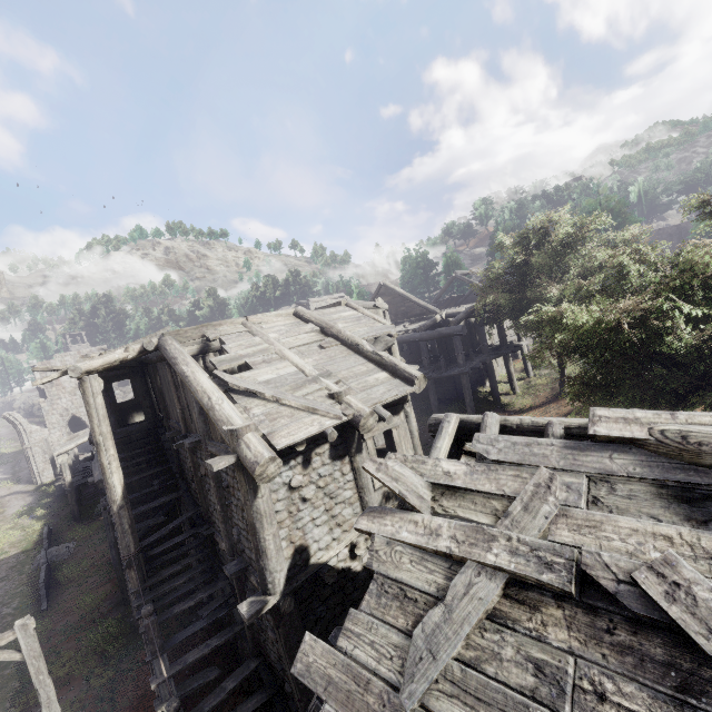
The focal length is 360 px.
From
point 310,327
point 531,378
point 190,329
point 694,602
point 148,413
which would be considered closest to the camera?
point 694,602

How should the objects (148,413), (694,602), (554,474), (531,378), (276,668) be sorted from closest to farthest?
(694,602) → (554,474) → (276,668) → (148,413) → (531,378)

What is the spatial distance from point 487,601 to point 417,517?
1.17m

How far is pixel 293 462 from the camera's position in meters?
7.77

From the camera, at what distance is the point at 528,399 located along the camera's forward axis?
2077 cm

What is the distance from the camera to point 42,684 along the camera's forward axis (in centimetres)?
886

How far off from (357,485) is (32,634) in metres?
8.89

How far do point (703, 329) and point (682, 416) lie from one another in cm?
634

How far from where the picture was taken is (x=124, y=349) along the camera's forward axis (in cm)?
1027

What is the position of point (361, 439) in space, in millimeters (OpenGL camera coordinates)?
(123, -2066, -8758)

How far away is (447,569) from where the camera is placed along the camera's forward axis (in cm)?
370

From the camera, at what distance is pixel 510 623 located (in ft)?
10.2

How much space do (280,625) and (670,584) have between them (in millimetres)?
6875

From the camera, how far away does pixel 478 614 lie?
321cm

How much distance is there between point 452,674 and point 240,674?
8688 millimetres

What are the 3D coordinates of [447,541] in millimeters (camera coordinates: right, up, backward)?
(991, -2001, -3846)

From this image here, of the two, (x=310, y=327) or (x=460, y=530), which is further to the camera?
(x=310, y=327)

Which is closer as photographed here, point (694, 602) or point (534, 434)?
point (694, 602)

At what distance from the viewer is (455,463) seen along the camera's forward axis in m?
4.59

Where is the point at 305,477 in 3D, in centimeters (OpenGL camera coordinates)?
(-112, -271, -791)

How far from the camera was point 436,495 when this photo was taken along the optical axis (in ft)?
14.5

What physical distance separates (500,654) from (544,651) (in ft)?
1.18

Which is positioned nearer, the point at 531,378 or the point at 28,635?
the point at 28,635
